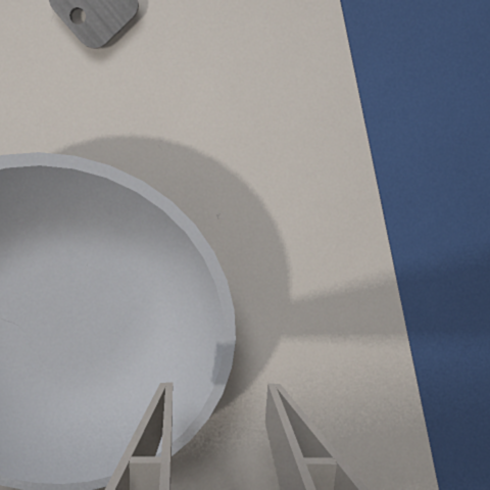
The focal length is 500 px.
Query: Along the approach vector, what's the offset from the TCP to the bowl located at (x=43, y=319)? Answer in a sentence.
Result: In the gripper's forward direction, the gap from the tips to the bowl measures 0.033 meters.
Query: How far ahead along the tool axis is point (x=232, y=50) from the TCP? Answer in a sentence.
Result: To be level with point (x=232, y=50), the gripper must still advance 0.038 meters.
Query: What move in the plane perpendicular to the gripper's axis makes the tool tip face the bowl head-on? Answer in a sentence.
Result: To face the bowl head-on, the hand should translate 0.049 meters left and 0.007 meters up.
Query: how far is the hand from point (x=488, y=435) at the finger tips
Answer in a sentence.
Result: Distance from the claw tips to point (x=488, y=435) is estimated at 0.112 meters.
